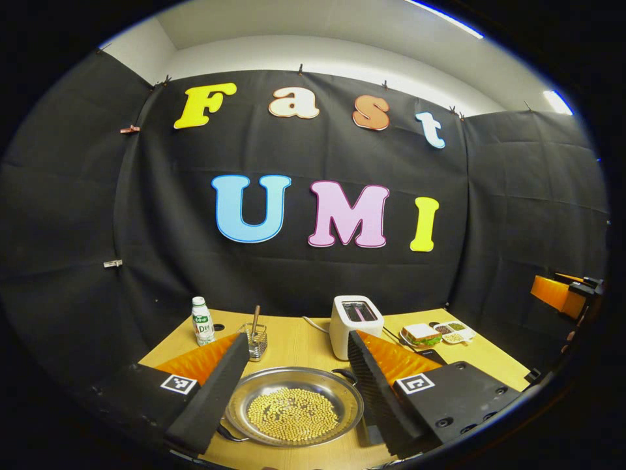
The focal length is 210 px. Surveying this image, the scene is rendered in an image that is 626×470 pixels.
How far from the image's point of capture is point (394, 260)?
913 millimetres

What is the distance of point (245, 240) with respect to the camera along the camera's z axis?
818mm

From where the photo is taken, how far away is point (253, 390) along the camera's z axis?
354 mm

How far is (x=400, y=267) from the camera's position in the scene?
92.0 cm

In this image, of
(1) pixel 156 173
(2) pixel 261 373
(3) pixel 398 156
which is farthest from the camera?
(3) pixel 398 156

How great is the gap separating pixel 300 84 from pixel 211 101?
0.471 meters

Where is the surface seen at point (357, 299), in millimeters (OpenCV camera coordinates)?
(151, 242, 650)

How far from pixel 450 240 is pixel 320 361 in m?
0.945

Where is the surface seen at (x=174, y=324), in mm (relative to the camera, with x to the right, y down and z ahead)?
(-670, 499, 766)

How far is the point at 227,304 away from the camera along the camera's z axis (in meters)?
0.820

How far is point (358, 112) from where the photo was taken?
86.1 centimetres

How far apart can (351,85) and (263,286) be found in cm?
126.1

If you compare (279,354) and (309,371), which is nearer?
(309,371)

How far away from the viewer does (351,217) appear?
878 millimetres

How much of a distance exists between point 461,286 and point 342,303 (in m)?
0.862

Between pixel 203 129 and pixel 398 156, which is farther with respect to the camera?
pixel 398 156

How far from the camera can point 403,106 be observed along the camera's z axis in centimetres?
90.5

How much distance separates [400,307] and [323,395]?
707mm

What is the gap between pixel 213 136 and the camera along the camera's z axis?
0.778 metres

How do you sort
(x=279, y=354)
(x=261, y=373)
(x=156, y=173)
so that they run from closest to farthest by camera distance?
1. (x=261, y=373)
2. (x=279, y=354)
3. (x=156, y=173)

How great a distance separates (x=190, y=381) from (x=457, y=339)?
2.757 feet

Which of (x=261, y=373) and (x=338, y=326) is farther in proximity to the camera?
(x=338, y=326)

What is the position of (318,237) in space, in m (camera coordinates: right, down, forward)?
(0.023, 0.011, 0.861)
